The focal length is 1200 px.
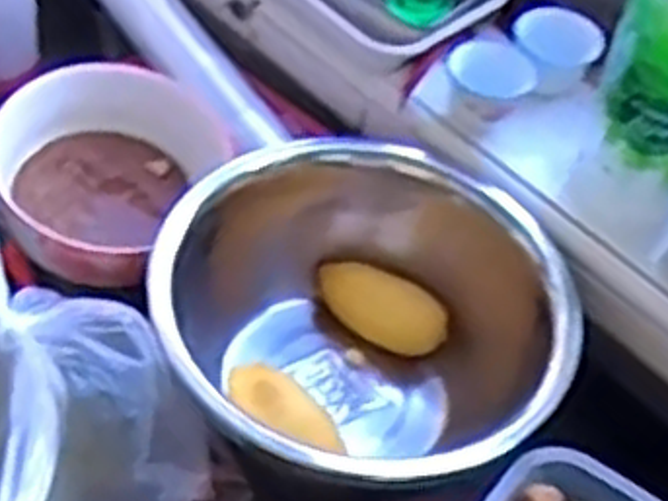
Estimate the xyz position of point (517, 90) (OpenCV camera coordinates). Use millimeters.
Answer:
(88, -79, 626)

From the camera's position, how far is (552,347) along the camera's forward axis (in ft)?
1.839

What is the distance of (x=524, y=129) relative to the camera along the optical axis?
0.673 metres

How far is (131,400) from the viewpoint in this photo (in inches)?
19.62

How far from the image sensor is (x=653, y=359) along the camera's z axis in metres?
0.604

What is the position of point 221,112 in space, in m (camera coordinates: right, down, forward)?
(-0.063, -0.077, 0.665)

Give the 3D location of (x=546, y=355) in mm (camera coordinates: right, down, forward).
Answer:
(92, 47, 564)

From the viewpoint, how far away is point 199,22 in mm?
737

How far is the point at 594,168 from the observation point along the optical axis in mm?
612

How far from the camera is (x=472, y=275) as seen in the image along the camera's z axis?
0.626 metres

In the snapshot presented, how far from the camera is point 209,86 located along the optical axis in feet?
2.218

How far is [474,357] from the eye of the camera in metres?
0.637

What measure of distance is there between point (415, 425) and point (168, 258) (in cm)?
15.8
